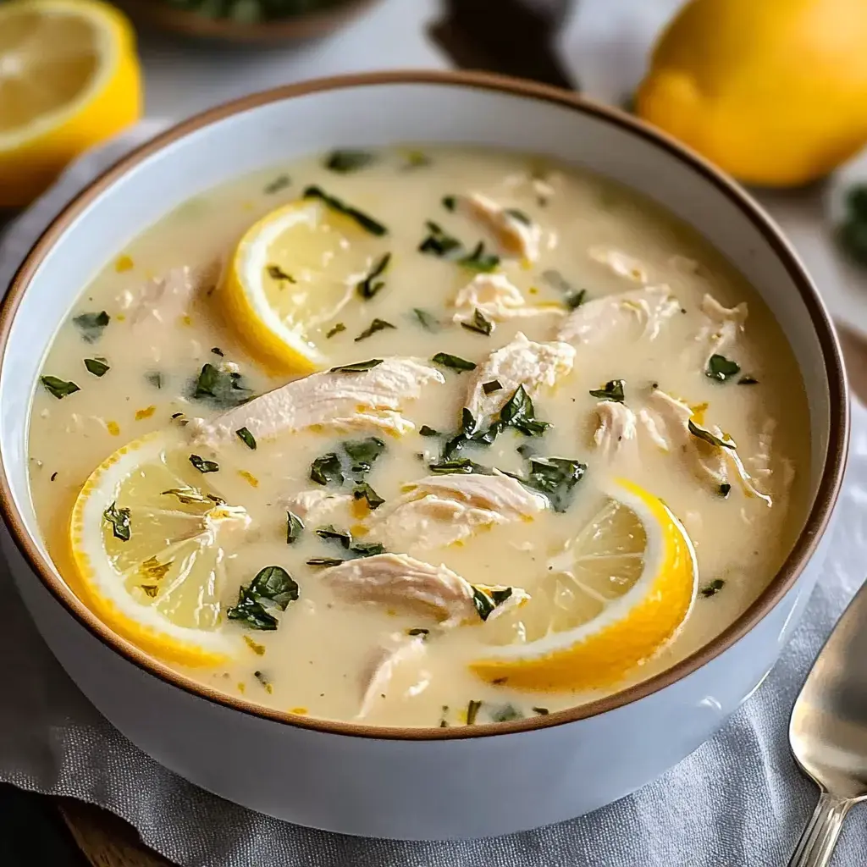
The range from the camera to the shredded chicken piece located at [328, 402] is 38 cm.
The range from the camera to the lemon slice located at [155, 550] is 36 cm.
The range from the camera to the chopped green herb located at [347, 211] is 43 cm.
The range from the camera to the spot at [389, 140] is 45 cm.
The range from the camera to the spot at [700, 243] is 43 cm.
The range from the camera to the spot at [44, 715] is 37 cm.
